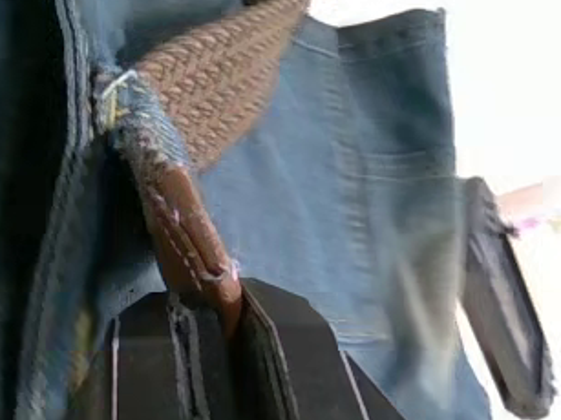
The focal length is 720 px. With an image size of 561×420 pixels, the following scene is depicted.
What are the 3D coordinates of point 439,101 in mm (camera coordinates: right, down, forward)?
(75, -52, 371)

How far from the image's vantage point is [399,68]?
0.376 meters

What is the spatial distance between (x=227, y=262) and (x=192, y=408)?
0.022 metres

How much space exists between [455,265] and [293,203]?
0.357 ft

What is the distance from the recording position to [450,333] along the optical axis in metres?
0.360

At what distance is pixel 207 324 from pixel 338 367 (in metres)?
0.015

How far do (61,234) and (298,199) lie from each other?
0.660ft

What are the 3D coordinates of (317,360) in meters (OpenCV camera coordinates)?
(0.003, 0.015, 0.071)

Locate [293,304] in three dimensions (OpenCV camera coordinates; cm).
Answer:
(0.1, 1.0, 7.9)

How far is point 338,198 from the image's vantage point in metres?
0.346

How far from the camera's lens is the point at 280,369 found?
6.9 cm

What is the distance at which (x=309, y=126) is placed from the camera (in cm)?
34.1

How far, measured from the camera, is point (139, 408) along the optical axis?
0.061m

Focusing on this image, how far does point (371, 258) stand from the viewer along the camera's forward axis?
356mm

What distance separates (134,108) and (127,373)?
0.049 metres

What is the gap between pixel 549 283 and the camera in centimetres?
68.1

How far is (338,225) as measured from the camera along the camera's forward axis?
1.100 feet

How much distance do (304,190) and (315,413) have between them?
0.249m
